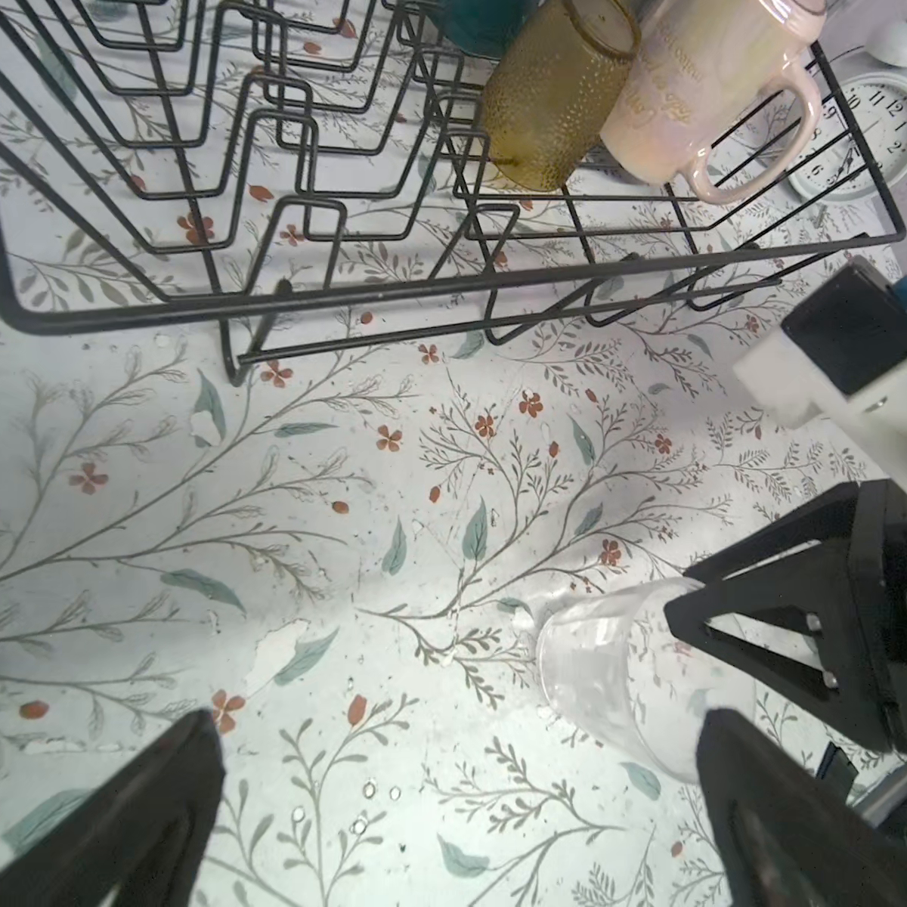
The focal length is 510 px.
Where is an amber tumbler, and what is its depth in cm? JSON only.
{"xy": [557, 83], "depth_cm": 26.8}
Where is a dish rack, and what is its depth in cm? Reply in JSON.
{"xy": [230, 162], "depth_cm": 25.7}
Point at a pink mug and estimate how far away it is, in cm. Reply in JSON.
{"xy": [718, 48], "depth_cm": 28.5}
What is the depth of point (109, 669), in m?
0.188
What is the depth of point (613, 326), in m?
0.338
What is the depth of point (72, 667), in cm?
18.4
